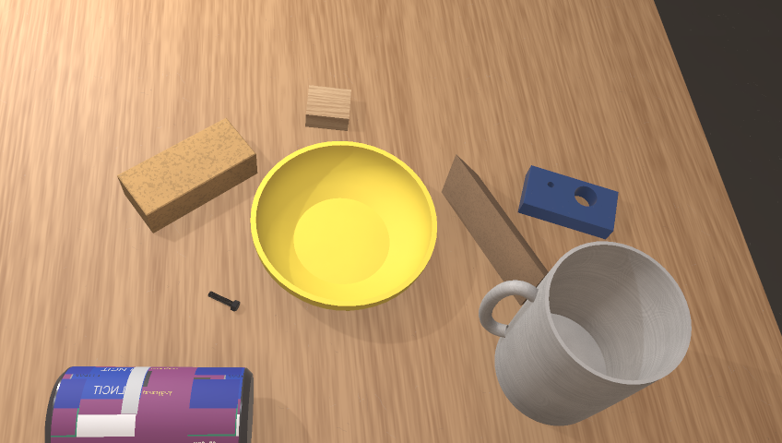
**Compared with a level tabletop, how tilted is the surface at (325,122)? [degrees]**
~90°.

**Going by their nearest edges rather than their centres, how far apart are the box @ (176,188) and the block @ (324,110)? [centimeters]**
~6.3 cm.

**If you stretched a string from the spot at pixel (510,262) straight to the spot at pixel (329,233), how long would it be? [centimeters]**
~15.0 cm.

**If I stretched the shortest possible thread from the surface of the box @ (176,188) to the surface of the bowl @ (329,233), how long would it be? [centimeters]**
~2.3 cm.

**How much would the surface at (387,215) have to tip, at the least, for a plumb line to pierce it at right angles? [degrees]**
~26°.

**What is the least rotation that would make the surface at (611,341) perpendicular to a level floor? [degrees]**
~1°.

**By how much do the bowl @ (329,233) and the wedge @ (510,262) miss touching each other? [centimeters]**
~2.9 cm.

